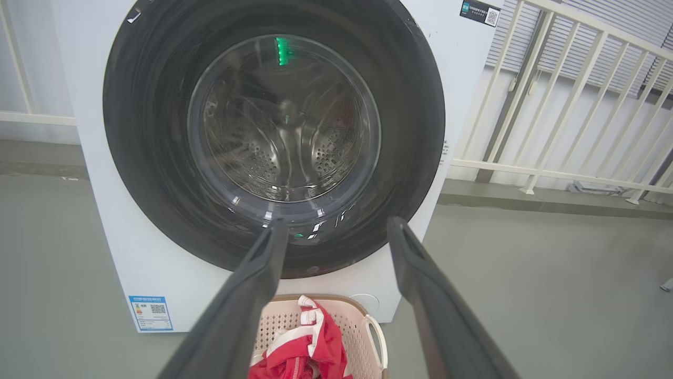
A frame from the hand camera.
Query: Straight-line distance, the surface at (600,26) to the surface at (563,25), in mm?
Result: 197 millimeters
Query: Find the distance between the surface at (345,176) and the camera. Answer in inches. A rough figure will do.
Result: 19 inches
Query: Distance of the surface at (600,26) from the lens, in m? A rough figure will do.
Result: 1.19 meters
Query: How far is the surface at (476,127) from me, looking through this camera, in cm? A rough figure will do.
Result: 136 centimeters
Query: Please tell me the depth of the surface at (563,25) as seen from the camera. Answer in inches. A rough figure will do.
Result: 47 inches
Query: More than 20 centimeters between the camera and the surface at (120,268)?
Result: yes
